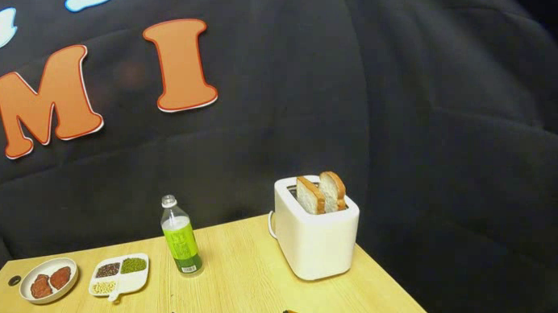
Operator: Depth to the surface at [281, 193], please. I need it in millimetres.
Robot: ~530 mm
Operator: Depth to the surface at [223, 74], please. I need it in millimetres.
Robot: ~686 mm
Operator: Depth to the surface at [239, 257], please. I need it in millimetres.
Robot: ~552 mm
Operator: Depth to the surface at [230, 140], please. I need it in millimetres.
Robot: ~729 mm
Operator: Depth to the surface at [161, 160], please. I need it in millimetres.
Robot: ~672 mm
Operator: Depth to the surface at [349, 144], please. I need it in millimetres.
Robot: ~866 mm
